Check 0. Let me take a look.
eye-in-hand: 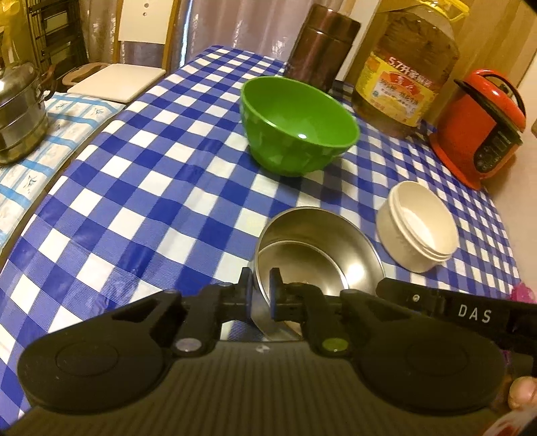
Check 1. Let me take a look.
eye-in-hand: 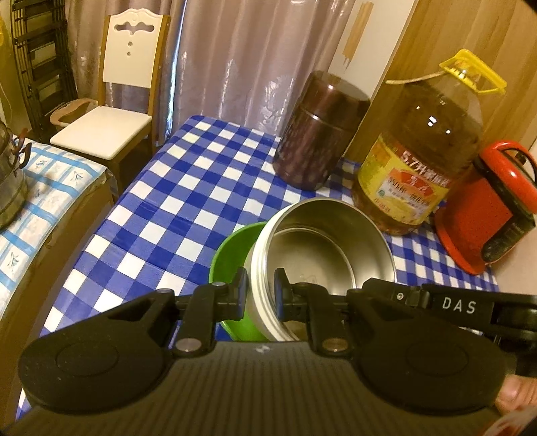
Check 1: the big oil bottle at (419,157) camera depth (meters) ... 0.314
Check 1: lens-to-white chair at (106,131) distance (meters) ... 0.911
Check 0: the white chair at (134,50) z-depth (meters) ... 1.264
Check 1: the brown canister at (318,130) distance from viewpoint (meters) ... 0.370
